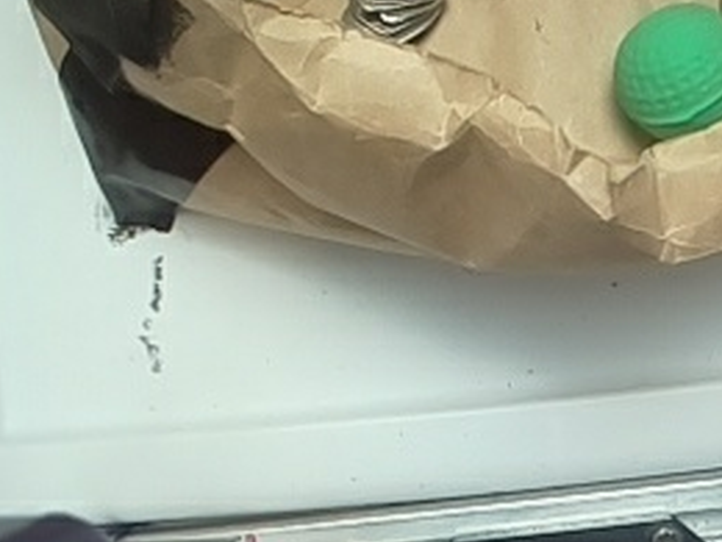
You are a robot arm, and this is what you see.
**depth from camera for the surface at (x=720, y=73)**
24.7 centimetres

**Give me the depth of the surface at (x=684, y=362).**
27.6 centimetres

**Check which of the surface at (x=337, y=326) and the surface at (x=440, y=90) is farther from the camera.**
The surface at (x=337, y=326)

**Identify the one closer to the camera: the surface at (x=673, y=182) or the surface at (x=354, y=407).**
The surface at (x=673, y=182)

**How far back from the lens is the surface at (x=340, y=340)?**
29.1 centimetres

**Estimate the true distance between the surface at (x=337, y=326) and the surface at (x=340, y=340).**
0.4 centimetres

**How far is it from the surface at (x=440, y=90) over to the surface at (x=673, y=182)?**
5.0 centimetres

